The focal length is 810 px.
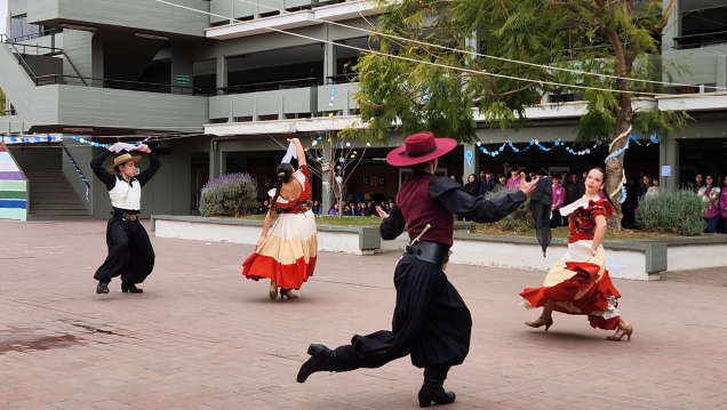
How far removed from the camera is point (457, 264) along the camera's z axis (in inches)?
656

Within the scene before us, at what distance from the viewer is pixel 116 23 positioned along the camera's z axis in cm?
3080

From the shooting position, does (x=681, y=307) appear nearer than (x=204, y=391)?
No

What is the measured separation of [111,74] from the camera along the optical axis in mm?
34938

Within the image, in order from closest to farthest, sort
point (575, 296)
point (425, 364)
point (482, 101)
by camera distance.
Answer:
point (425, 364)
point (575, 296)
point (482, 101)

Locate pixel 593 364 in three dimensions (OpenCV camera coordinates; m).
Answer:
(2.04, 1.42, 7.16)

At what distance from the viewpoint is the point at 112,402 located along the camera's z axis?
18.7 ft

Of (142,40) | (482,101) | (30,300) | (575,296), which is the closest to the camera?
(575,296)

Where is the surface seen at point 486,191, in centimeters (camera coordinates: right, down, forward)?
(323, -36, 2120)

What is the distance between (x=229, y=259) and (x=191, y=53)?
19.8 meters

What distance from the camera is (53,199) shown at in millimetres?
34031

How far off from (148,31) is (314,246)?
2371 cm

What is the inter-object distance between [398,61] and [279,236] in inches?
277

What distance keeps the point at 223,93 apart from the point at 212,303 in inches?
954

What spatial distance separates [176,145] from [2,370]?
101 feet

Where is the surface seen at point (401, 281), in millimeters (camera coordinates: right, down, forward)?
(277, 554, 5844)

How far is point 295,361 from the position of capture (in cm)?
709

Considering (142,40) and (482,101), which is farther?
(142,40)

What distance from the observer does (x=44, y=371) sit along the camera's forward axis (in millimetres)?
6637

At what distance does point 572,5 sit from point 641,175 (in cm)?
1193

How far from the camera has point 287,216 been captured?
1099 centimetres

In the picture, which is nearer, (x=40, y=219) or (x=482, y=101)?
(x=482, y=101)

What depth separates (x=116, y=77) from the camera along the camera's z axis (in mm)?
35188
